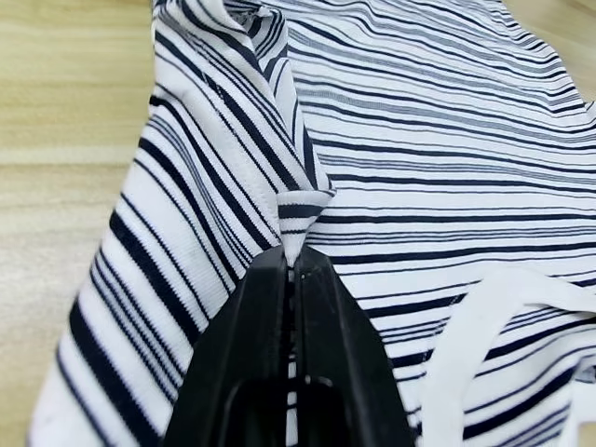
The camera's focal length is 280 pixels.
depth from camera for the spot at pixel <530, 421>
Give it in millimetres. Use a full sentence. The spot at pixel <530, 421> is at a depth of 101 millimetres.
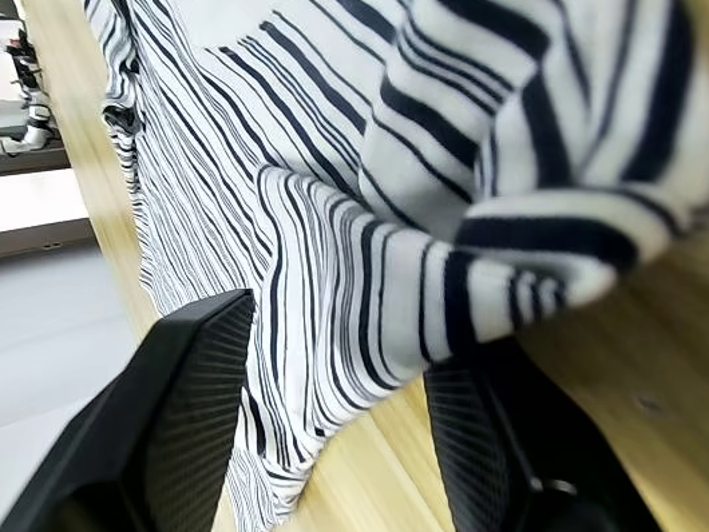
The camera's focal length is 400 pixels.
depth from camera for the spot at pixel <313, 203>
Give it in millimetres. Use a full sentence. The spot at pixel <313, 203> is at a depth of 111 millimetres.
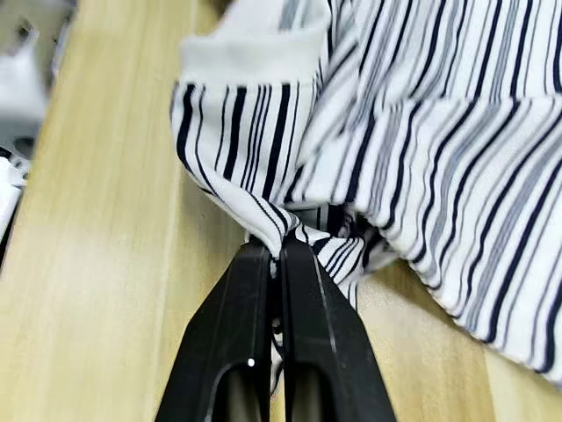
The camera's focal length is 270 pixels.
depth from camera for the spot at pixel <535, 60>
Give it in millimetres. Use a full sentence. The spot at pixel <535, 60> is at a depth of 128 millimetres.
